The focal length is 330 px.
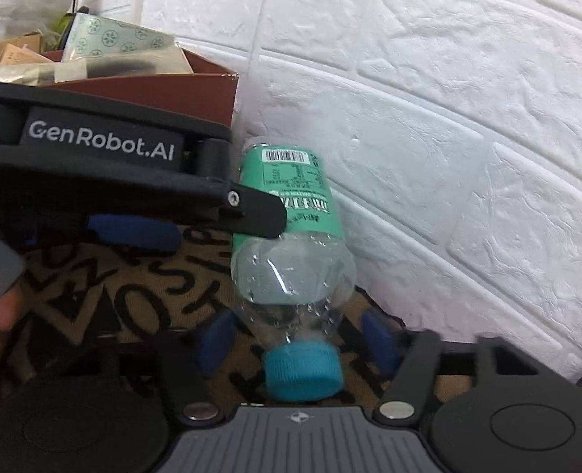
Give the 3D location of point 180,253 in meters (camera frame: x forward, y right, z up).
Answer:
(0.196, -0.068, -0.010)

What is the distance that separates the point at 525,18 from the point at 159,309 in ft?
0.763

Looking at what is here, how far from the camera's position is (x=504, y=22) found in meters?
0.113

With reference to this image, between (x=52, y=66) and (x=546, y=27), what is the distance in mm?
258

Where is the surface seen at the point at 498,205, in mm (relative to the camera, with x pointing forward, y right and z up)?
(145, 105, 16)

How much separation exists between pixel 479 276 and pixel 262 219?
124 mm

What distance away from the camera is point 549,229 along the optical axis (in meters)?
0.127

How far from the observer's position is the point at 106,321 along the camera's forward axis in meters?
0.141

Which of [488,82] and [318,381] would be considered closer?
[318,381]

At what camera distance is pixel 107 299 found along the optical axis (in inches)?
6.03

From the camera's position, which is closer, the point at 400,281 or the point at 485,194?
the point at 485,194

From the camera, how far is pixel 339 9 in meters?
0.178

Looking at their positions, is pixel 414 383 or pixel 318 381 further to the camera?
pixel 318 381

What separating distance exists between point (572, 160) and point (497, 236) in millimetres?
58

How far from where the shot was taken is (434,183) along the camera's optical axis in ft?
0.558

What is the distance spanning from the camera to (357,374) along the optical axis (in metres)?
0.145

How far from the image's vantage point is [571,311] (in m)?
0.124
